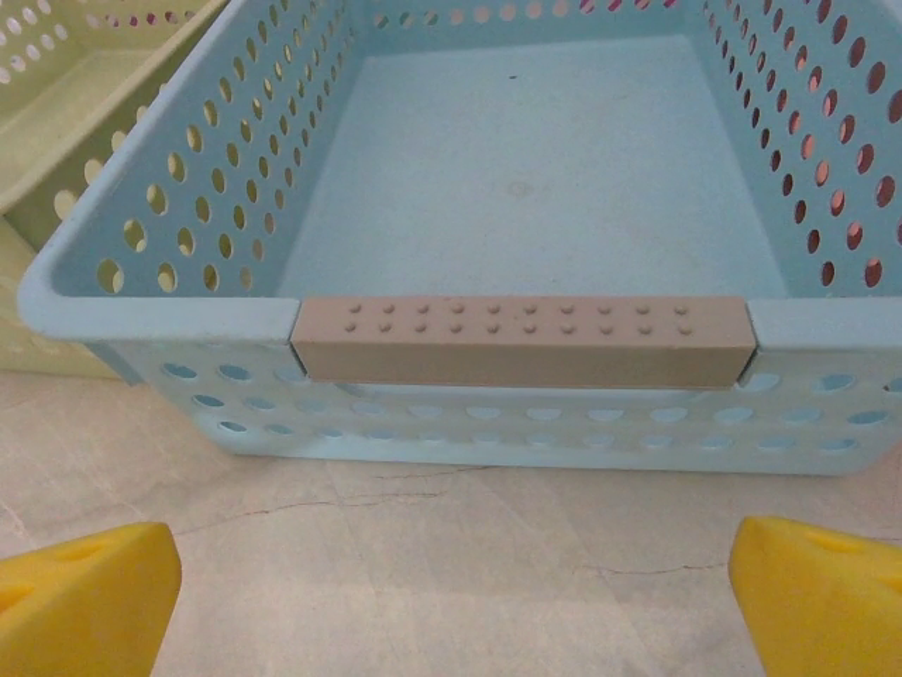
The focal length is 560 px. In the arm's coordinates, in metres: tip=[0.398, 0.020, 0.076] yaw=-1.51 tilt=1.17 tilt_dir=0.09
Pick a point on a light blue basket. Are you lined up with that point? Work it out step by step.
Light blue basket: at (336, 147)
Going straight down, the gripper lands at: (471, 638)
Error right in the picture ≈ -0.061 m
Error up in the picture ≈ 0.223 m
Picture right, in the arm's axes = (cos(yaw), sin(yaw)) = (cos(-1.51), sin(-1.51)) = (0.061, -0.998)
Picture up, in the arm's axes = (-sin(yaw), cos(yaw)) = (0.998, 0.061)
Move = error right × picture right + error up × picture up = -0.061 × (0.061, -0.998) + 0.223 × (0.998, 0.061) = (0.219, 0.074) m
New position = tip + move = (0.398, 0.020) + (0.219, 0.074) = (0.617, 0.094) m
Length of the move = √(0.219² + 0.074²) = 0.231 m
Lined up (within 0.02 m)? 0.231 ≥ 0.02, so no
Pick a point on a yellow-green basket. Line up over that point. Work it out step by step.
Yellow-green basket: at (86, 64)
Going straight down, the gripper lands at: (471, 638)
Error right in the picture ≈ -0.251 m
Error up in the picture ≈ 0.357 m
Picture right, in the arm's axes = (cos(yaw), sin(yaw)) = (cos(-1.51), sin(-1.51)) = (0.061, -0.998)
Picture up, in the arm's axes = (-sin(yaw), cos(yaw)) = (0.998, 0.061)
Move = error right × picture right + error up × picture up = -0.251 × (0.061, -0.998) + 0.357 × (0.998, 0.061) = (0.341, 0.272) m
New position = tip + move = (0.398, 0.020) + (0.341, 0.272) = (0.739, 0.292) m
Length of the move = √(0.341² + 0.272²) = 0.436 m
Lined up before the move (within 0.02 m)? 0.436 ≥ 0.02, so no
